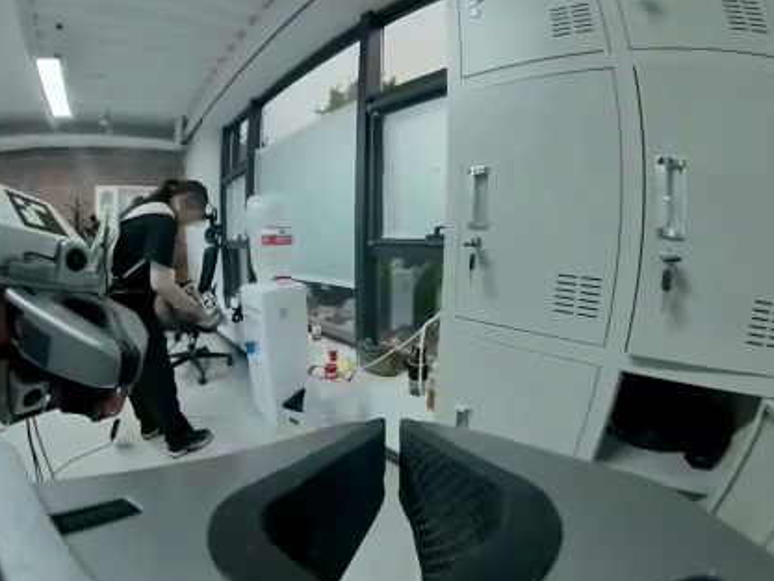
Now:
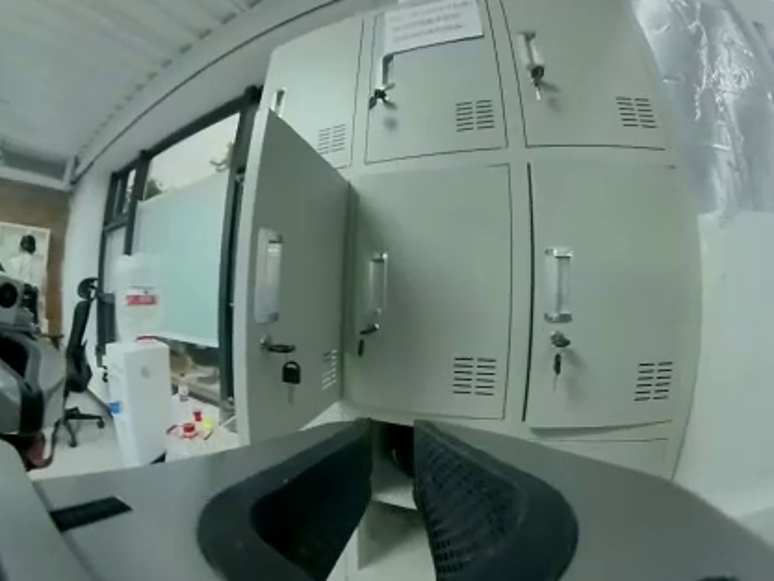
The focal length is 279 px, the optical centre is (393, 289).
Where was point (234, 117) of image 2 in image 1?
[353, 48]
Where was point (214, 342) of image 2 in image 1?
[345, 281]
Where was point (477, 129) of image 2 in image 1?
[753, 29]
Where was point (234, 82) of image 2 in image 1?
[347, 11]
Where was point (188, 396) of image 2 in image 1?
[321, 336]
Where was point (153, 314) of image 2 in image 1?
[289, 254]
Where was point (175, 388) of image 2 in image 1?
[310, 328]
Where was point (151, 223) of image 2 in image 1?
[272, 168]
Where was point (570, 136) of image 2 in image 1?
out of view
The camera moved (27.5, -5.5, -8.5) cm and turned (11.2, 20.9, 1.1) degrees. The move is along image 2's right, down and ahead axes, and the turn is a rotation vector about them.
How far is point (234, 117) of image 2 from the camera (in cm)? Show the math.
Match in image 1: (353, 48)
Lens distortion: too large to triangulate
Depth ~ 180.0 cm
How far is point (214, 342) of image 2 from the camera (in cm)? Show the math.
Match in image 1: (345, 281)
Lens distortion: too large to triangulate
Depth ~ 173.2 cm
